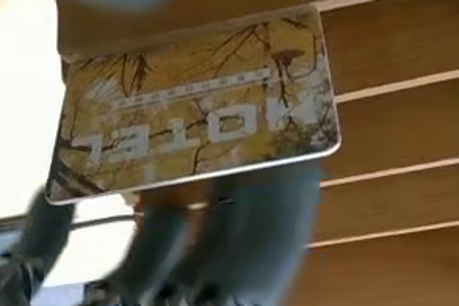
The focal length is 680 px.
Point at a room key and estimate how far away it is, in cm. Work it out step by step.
Pixel: (195, 126)
Edges: (58, 128), (331, 78)
Apparent span = √((331 - 58)² + (128 - 78)²) = 278 px
Real span ≈ 5.7 cm
Distance = focal length · real span / apparent span = 680 · 5.7 / 278 = 13.9 cm
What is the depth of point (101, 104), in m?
0.144
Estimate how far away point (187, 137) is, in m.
0.130
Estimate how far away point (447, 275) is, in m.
0.235
